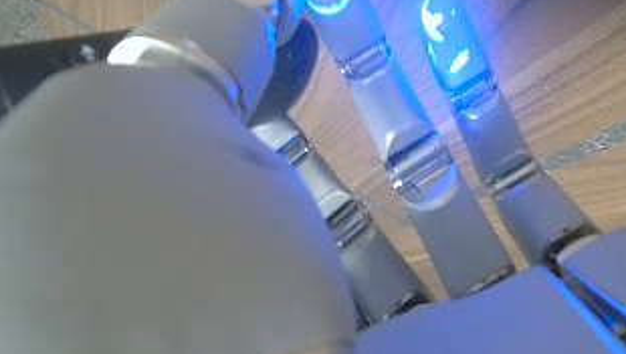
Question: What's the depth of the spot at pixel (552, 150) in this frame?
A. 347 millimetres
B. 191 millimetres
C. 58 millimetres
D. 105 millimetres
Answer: A

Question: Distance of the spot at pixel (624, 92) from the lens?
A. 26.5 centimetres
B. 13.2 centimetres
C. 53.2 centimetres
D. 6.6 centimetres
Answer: A

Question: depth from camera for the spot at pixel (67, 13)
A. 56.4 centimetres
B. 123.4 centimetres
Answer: A

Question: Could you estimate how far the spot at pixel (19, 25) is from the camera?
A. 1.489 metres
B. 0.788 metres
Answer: B

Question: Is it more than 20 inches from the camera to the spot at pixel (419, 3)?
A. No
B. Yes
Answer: A

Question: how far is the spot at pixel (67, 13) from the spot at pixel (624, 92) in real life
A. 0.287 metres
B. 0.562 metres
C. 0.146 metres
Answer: B

